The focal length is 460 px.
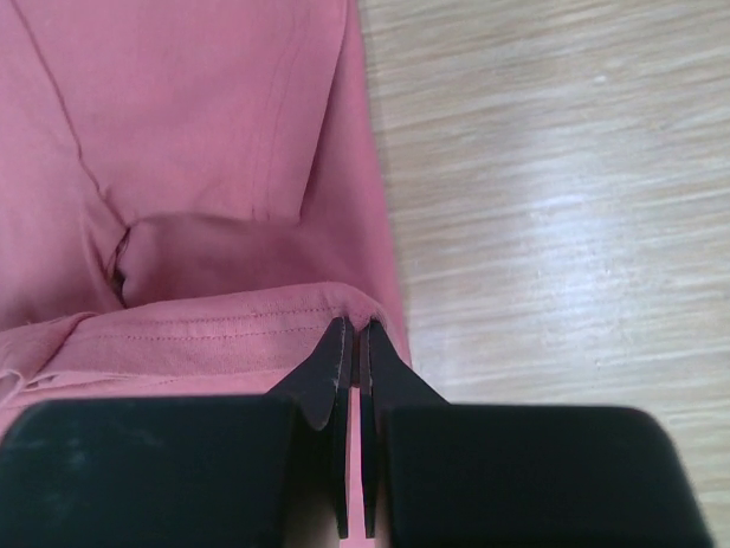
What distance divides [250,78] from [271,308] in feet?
0.311

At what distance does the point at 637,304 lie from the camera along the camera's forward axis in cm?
20.2

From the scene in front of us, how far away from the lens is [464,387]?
0.223m

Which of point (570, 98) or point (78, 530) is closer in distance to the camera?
point (78, 530)

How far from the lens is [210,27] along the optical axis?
186 millimetres

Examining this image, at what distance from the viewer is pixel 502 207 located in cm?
19.8

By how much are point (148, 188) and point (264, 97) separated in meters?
0.065

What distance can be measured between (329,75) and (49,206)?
0.464 ft

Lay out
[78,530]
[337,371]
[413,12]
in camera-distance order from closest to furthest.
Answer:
[78,530], [337,371], [413,12]

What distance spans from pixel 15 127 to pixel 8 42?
3.5 centimetres

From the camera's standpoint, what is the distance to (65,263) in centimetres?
21.5

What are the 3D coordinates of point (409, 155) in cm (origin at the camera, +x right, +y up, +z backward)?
(1.9, 5.0, -19.7)

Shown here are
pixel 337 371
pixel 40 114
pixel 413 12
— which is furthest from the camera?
pixel 40 114

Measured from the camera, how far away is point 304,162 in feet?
0.634

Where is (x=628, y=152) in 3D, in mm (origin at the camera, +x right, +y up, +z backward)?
(107, 49, -186)

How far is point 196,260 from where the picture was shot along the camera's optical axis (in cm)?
20.8

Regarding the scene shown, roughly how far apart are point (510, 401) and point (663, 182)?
117 mm

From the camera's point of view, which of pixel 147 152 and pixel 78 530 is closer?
pixel 78 530

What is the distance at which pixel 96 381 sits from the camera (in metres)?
0.182

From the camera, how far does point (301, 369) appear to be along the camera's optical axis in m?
0.098

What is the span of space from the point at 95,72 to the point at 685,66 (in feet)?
0.782

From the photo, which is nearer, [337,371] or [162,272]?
[337,371]

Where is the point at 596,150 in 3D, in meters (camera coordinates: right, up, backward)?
(0.095, 0.050, -0.188)
